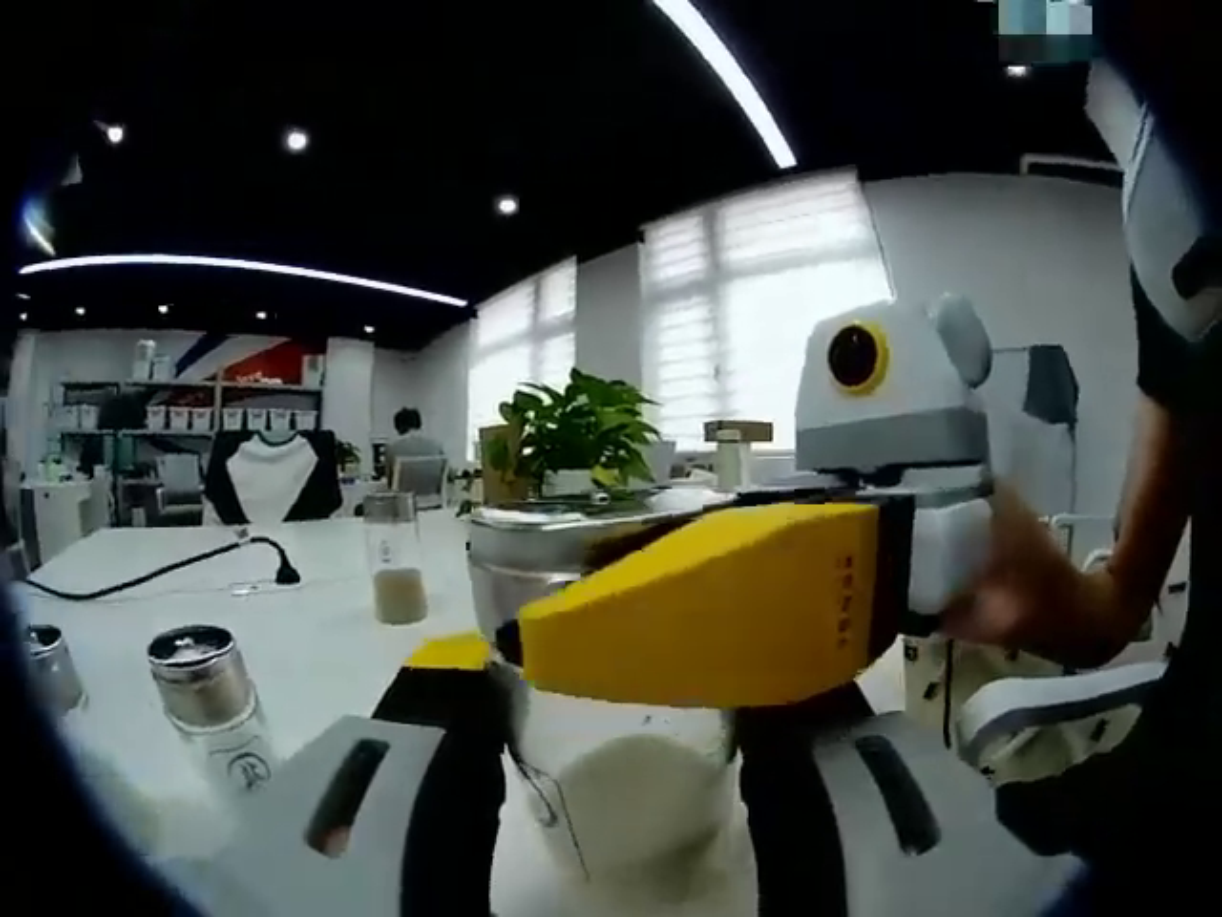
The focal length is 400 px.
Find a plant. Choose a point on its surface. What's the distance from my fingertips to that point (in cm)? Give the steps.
Where the fingertips would meet: at (616, 610), depth ≈ 12.4 cm
Plant: at (587, 425), depth ≈ 87.1 cm
Forward = object depth - fingertip depth = 87.1 - 12.4 = 74.7 cm
Right of the fingertips ≈ -7.8 cm
Down from the fingertips ≈ -11.7 cm
Straight-line distance = √(forward² + right² + down²) = √(74.7² + (-7.8)² + (-11.7)²) = 76.0 cm
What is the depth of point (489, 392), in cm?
394.7
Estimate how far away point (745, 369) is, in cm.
234.0
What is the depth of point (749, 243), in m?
2.28
